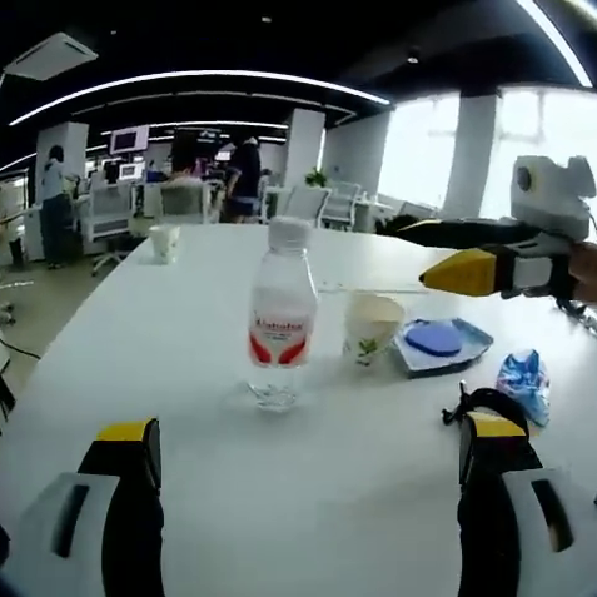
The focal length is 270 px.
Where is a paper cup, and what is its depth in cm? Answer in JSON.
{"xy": [371, 331], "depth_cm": 28.4}
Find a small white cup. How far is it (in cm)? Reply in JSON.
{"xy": [164, 240], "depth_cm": 52.9}
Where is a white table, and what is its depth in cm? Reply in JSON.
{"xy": [188, 376], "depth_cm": 27.1}
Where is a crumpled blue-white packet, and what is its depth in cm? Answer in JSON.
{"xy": [523, 378], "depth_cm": 28.9}
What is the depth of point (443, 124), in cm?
261.4
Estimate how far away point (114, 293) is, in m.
0.41
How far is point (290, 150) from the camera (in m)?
4.90
